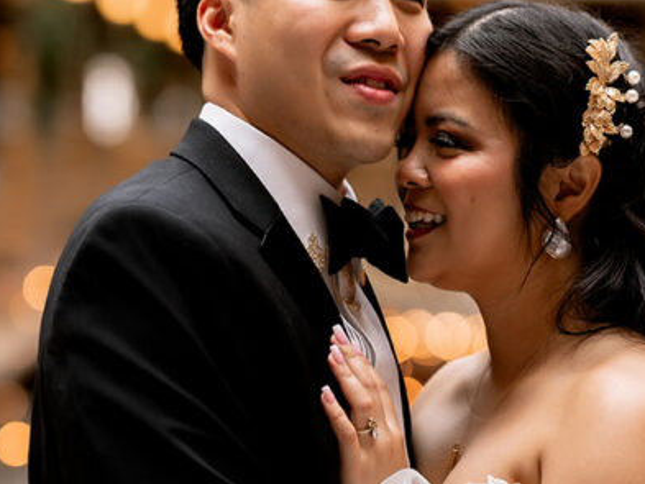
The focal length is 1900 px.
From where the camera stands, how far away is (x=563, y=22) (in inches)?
119

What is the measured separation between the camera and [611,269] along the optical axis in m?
3.00

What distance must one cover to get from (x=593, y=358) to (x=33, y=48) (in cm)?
1604

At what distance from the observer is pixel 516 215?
116 inches

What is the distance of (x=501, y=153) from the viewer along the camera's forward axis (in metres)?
2.91

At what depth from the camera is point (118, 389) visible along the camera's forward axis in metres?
2.45

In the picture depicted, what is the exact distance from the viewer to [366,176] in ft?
56.2

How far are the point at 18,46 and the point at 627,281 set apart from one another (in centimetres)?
1641

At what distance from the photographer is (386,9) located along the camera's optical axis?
273 cm

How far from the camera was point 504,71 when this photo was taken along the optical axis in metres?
2.92

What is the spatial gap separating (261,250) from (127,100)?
21502 mm

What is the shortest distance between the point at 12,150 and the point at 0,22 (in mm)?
10626

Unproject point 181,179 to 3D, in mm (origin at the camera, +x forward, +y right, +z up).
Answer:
(2675, -198, 87)

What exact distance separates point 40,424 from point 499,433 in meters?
0.72

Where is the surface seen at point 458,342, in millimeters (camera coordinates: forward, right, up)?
(21336, 1528, -1123)

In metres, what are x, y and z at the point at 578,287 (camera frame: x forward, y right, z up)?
(2.99, 0.40, -0.07)

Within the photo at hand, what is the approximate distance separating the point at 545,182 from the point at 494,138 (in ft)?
0.40

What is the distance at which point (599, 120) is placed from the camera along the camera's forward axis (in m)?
2.95
